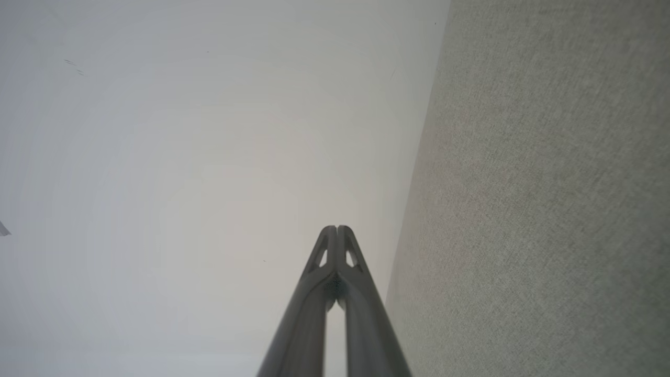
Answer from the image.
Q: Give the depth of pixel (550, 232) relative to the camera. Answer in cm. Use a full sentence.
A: Pixel (550, 232) has a depth from the camera of 14.0 cm.
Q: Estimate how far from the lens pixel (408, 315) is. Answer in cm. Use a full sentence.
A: The range from the camera to pixel (408, 315) is 35.8 cm.
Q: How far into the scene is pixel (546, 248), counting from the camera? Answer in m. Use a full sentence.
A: The camera is separated from pixel (546, 248) by 0.142 m.
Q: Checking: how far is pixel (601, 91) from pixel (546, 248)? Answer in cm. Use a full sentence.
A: The estimated distance from pixel (546, 248) to pixel (601, 91) is 8.2 cm.
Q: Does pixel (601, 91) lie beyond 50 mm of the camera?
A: yes
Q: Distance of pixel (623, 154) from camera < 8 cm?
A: no
